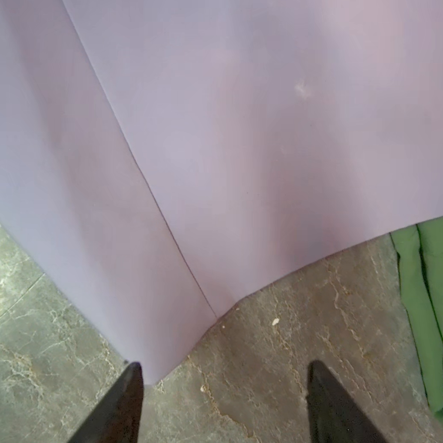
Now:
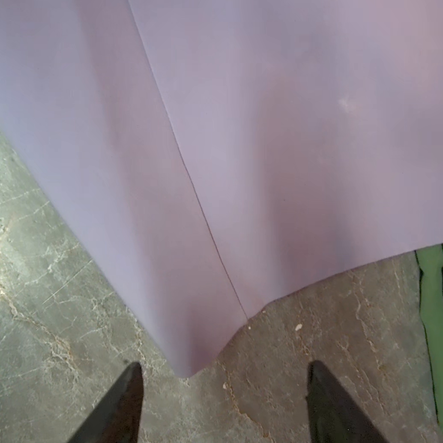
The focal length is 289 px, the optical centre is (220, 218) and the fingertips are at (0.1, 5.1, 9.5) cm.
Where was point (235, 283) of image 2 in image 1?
[202, 282]
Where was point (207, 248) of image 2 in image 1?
[167, 249]
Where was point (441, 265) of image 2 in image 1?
[417, 246]
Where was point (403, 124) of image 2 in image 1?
[366, 107]
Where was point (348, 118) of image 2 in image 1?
[308, 105]
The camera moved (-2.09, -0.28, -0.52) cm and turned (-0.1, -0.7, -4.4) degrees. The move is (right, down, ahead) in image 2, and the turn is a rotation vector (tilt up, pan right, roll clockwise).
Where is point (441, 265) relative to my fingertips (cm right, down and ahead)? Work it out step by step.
Same point in image 1: (417, 246)
Lens distortion: small
Corrected for the turn = (417, 246) rotated by (0.1, 0.7, 4.4) degrees = (419, 261)
Shift in x = 419 − 441 = -22 px
Pixels from centre = 419 − 220 = 199 px
Depth = (focal length × move right − pixels from centre × move ahead) / shift = (289 × (-2.09) − 199 × (-0.52)) / (-22) = (-604.01 − (-103.48)) / (-22) = -500.53 / (-22) = 22.8 cm
Right of the camera ≈ 17.4 cm
Down from the camera ≈ 3.5 cm
Offset = (right, down, depth) − fingertips = (17.4, 3.5, 22.8) − (0.1, 5.1, 9.5) = (17.3, -1.6, 13.3) cm
Between the fingers? no
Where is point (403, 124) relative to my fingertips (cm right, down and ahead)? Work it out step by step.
Same point in image 1: (366, 107)
Lens distortion: small
Corrected for the turn = (366, 107) rotated by (0.1, 0.7, 4.4) degrees = (379, 117)
Shift in x = 379 − 403 = -24 px
Pixels from centre = 379 − 220 = 159 px
Depth = (focal length × move right − pixels from centre × move ahead) / shift = (289 × (-2.09) − 159 × (-0.52)) / (-24) = (-604.01 − (-82.68)) / (-24) = -521.33 / (-24) = 21.7 cm
Right of the camera ≈ 13.7 cm
Down from the camera ≈ -6.6 cm
Offset = (right, down, depth) − fingertips = (13.7, -6.6, 21.7) − (0.1, 5.1, 9.5) = (13.6, -11.7, 12.2) cm
Between the fingers? no
